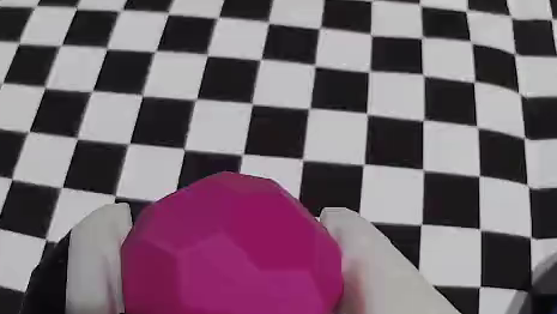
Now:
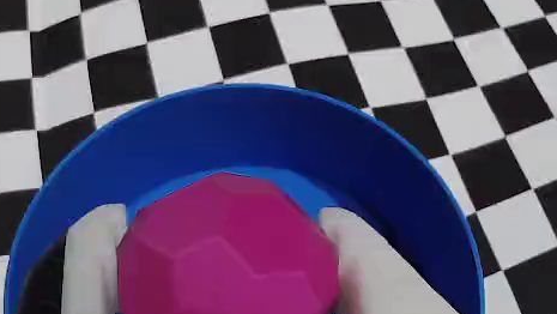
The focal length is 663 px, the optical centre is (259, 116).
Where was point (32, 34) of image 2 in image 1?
[523, 98]
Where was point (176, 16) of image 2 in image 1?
out of view
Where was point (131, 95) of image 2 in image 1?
out of view
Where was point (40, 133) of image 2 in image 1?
[531, 190]
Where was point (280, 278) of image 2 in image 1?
moved
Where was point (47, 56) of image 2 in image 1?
[537, 124]
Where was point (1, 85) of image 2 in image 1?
[501, 136]
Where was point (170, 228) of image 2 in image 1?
on the gripper
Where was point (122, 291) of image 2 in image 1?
on the gripper
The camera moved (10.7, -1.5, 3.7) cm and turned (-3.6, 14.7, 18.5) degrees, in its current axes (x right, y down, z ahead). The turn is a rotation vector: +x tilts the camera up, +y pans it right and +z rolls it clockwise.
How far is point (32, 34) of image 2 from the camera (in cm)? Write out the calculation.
Same point in image 1: (523, 98)
Lens distortion: too large to triangulate
Depth ≈ 21.1 cm
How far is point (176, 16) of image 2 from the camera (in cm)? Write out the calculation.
Same point in image 1: out of view, so can't triangulate
Depth ≈ 20.9 cm
